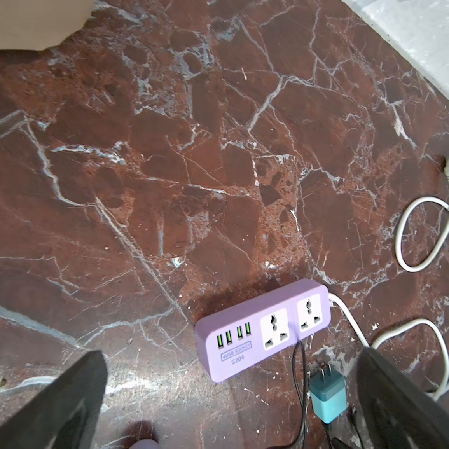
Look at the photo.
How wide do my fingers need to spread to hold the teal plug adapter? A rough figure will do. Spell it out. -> five centimetres
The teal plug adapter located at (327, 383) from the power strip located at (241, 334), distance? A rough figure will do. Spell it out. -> sixteen centimetres
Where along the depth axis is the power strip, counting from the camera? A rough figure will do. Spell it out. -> twenty-six centimetres
